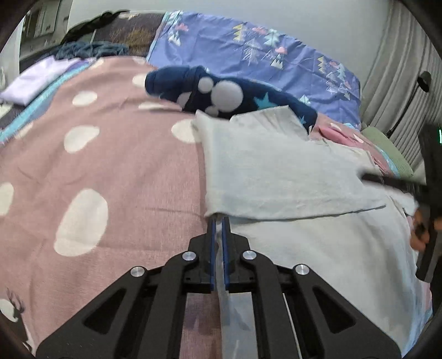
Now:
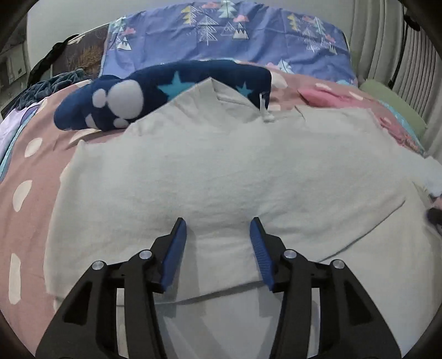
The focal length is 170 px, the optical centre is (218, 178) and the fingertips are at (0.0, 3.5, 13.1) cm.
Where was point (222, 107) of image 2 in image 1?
[292, 127]
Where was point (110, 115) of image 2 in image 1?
[207, 102]
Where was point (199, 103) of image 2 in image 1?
[280, 120]
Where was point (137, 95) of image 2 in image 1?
[240, 97]
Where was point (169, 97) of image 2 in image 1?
[259, 107]
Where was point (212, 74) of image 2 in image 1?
[288, 104]
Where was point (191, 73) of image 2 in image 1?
[274, 97]
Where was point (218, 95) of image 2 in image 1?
[290, 118]
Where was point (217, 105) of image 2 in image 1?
[289, 125]
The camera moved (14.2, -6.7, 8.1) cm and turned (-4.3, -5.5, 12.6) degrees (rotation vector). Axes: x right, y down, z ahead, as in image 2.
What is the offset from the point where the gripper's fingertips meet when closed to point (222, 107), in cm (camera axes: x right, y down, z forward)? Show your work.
Same point in image 1: (292, 127)
Lens distortion: too large to triangulate
Depth by eye: about 20.2 cm
Right of the camera: about 0.5 cm
Down from the camera: about -9.0 cm
Offset = (right, down, depth) - fingertips = (0.5, -9.0, 20.2) - (0.0, 3.5, 13.1) = (0.5, -12.5, 7.1) cm
Between the fingers? no
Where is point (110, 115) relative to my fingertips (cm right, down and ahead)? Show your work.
Same point in image 1: (207, 102)
Lens distortion: too large to triangulate
Depth by eye: about 21.2 cm
Right of the camera: about -16.9 cm
Down from the camera: about -9.9 cm
Offset = (right, down, depth) - fingertips = (-16.9, -9.9, 21.2) - (0.0, 3.5, 13.1) = (-16.9, -13.4, 8.1) cm
Between the fingers? no
